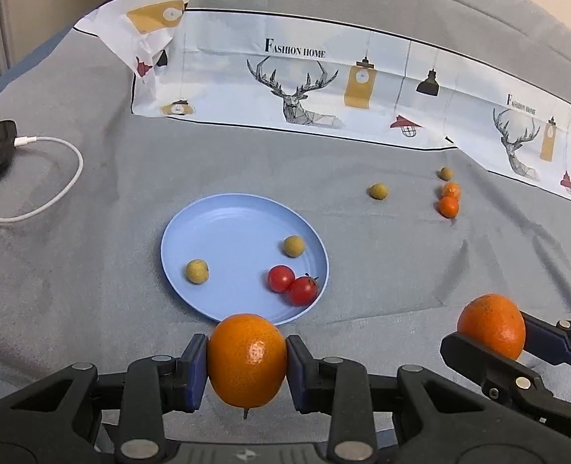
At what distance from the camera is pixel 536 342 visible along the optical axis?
0.149 meters

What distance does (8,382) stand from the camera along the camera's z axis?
8.28 inches

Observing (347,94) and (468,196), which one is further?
(347,94)

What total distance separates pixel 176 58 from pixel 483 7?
704 mm

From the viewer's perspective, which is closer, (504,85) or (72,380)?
(72,380)

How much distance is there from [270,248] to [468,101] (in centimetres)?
65.9

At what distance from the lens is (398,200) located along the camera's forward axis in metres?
0.592

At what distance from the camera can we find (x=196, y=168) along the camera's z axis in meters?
0.535

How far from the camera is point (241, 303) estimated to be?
391 millimetres

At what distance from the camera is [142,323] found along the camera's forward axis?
13.70 inches

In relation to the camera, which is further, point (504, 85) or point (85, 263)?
point (504, 85)

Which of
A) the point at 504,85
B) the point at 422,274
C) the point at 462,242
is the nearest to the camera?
the point at 422,274

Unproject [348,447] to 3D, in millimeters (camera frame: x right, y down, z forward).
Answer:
(13, 40, 60)

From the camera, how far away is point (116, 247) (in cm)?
39.9

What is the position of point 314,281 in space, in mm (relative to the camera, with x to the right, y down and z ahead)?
(33, 54, 401)

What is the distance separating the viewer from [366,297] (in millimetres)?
441

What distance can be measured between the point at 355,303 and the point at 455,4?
2.283 ft

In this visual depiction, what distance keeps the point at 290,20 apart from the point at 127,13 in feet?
1.033

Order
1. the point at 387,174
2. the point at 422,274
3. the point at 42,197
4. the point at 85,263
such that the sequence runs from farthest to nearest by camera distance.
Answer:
the point at 387,174 → the point at 422,274 → the point at 85,263 → the point at 42,197

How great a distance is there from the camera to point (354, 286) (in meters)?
0.450

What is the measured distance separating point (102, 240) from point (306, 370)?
1.184ft

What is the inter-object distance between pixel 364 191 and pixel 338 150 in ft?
0.347

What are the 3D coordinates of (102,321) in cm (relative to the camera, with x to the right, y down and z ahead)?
(-18.8, 9.1, 33.3)
